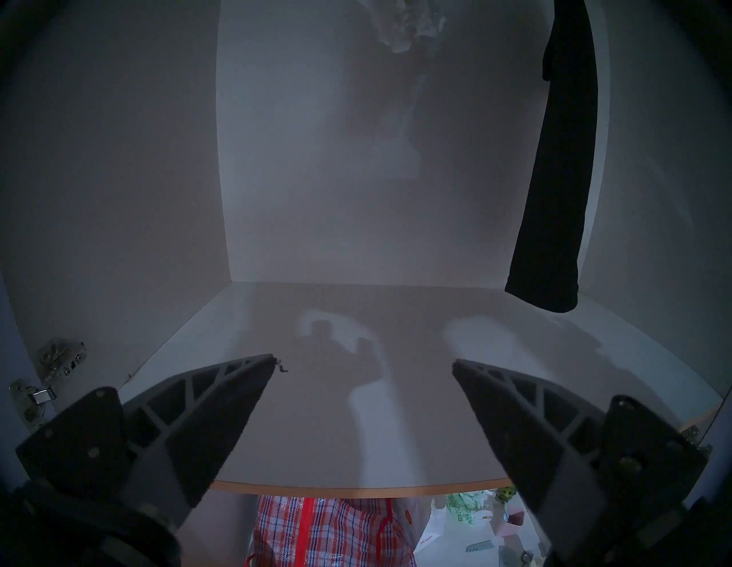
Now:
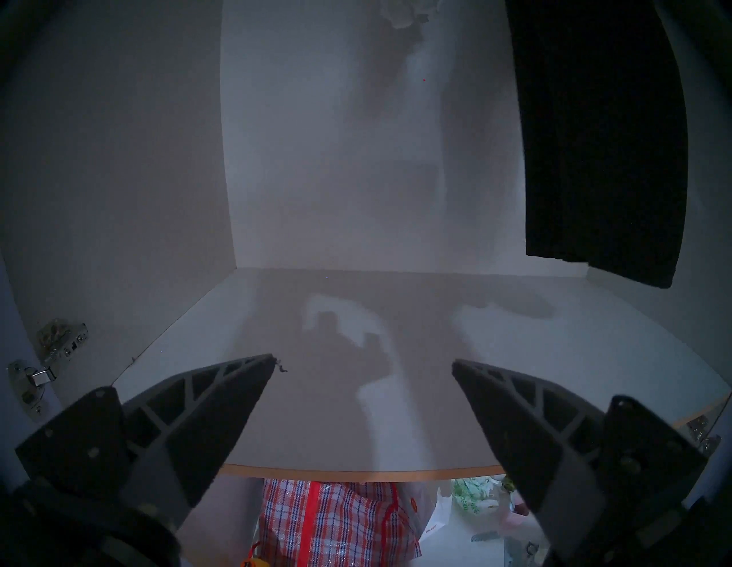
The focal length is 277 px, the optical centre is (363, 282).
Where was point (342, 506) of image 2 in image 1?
[337, 518]
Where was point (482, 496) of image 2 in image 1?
[476, 507]
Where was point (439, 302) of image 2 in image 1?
[432, 316]
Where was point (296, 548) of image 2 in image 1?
[291, 560]
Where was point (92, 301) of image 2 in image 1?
[90, 320]
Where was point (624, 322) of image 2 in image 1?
[614, 335]
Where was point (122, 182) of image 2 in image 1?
[119, 201]
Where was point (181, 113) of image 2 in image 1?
[177, 130]
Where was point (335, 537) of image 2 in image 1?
[330, 550]
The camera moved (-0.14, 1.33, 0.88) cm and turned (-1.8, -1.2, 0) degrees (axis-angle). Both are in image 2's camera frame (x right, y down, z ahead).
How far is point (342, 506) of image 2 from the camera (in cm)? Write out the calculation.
Match in image 1: (337, 518)
Lens distortion: too large to triangulate
Depth ≈ 68.8 cm
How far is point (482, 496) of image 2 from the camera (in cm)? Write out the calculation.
Match in image 1: (476, 507)
Lens distortion: too large to triangulate
Depth ≈ 82.5 cm
